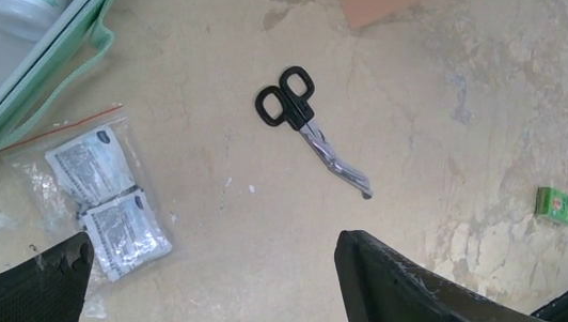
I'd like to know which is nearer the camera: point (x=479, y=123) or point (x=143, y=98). point (x=143, y=98)
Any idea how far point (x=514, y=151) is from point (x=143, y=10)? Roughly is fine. approx. 0.45 metres
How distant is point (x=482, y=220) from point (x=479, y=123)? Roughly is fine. approx. 0.11 metres
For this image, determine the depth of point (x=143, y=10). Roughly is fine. approx. 0.35 metres
